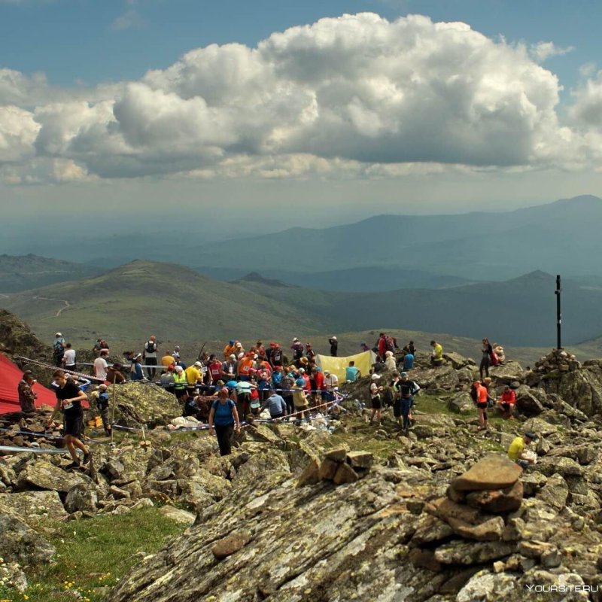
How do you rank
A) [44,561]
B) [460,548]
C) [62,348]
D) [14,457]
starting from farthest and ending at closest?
1. [62,348]
2. [14,457]
3. [44,561]
4. [460,548]

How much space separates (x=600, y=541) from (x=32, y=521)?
1242 cm

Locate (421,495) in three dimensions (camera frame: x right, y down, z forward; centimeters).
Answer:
(171, 275, 906)

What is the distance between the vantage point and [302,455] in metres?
18.6

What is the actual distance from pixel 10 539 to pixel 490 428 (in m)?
22.5

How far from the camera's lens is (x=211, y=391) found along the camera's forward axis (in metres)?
32.5

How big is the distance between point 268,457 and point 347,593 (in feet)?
39.1

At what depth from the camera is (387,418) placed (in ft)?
100

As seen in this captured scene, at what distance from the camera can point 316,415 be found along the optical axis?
31.6m

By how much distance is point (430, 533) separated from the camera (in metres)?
7.52

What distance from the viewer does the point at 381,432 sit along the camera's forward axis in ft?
92.6

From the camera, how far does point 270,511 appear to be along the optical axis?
10.4 m

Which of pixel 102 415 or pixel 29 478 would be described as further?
pixel 102 415

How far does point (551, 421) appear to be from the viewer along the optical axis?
3198 centimetres

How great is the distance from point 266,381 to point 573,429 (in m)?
15.1

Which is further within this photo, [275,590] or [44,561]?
[44,561]

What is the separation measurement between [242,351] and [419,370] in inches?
478

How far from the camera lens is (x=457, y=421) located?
30.9 metres

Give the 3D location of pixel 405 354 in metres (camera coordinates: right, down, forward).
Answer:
(7.39, 3.76, 45.50)

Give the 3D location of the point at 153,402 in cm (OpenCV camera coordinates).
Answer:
(-675, 468, 2945)

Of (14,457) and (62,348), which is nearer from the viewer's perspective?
(14,457)

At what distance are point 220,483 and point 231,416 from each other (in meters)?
2.95

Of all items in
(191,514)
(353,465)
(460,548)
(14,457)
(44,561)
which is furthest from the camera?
(14,457)
